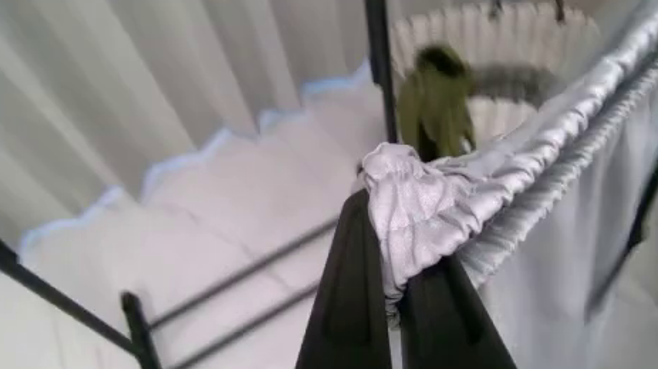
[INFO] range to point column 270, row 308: 44.1 inches
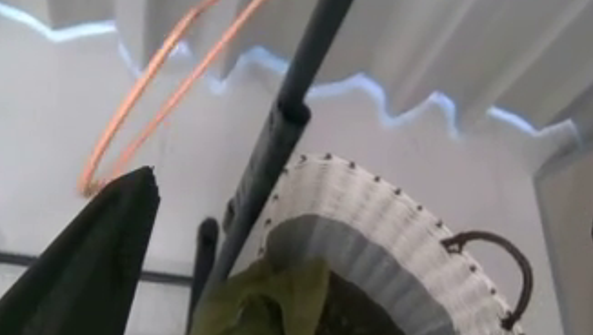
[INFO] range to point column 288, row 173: 30.7 inches
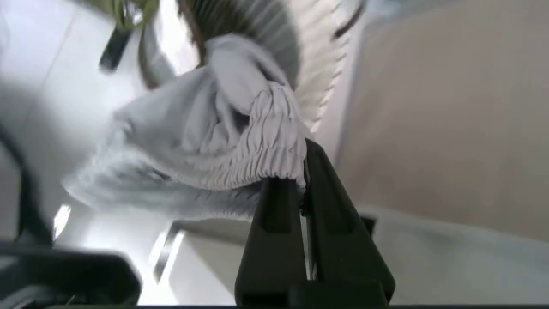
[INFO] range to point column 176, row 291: 30.2 inches
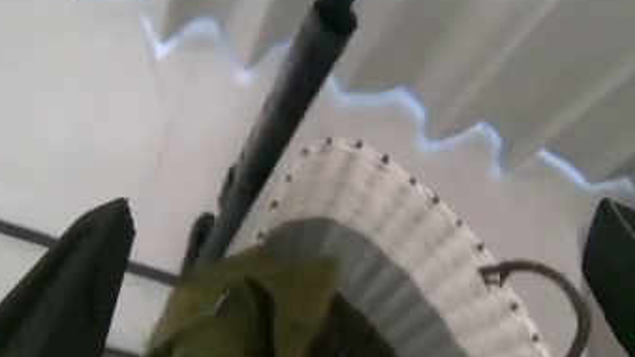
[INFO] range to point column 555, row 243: 52.9 inches
